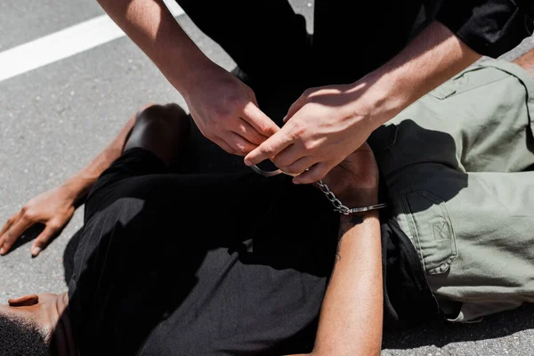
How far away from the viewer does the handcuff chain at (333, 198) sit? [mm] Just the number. 1074
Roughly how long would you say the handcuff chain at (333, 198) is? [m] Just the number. 0.060
